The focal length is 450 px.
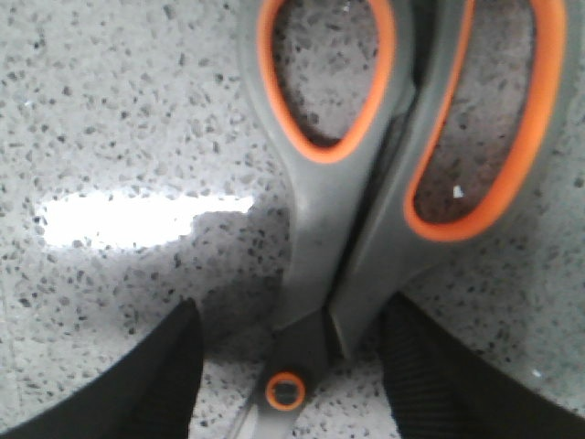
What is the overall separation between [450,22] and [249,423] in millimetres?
117

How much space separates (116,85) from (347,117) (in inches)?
2.34

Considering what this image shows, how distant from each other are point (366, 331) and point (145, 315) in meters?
0.061

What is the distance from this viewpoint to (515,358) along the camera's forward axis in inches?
4.96

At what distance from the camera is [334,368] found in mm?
128

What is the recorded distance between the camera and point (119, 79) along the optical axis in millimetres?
114

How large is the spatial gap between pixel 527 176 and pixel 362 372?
0.068 m

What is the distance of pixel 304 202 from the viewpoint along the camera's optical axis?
11.1 cm

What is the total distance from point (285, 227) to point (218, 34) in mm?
52

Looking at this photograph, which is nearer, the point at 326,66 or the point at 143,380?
the point at 143,380

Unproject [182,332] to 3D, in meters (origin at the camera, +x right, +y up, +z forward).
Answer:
(-0.024, -0.026, 0.095)

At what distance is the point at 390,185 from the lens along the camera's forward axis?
108mm

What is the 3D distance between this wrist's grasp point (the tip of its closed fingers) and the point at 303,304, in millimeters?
7

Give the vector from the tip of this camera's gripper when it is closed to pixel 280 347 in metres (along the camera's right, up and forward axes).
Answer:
(-0.005, -0.005, 0.003)

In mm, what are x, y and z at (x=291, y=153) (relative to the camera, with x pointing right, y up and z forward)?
(-1, 14, 109)

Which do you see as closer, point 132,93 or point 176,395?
point 176,395

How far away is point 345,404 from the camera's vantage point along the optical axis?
0.130 meters

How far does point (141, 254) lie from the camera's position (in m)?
0.123

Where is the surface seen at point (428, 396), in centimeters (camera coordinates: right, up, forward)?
(2.4, -3.4, 8.3)

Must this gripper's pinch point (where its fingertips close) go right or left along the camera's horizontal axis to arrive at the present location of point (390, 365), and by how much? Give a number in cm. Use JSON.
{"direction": "right", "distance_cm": 2.2}

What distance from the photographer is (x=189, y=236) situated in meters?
0.122

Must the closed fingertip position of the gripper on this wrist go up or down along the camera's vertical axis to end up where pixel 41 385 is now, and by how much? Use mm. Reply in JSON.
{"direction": "down", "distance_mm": 19}

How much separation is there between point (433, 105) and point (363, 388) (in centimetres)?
8.0

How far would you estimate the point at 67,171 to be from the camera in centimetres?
11.9

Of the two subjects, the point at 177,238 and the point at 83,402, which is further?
the point at 177,238
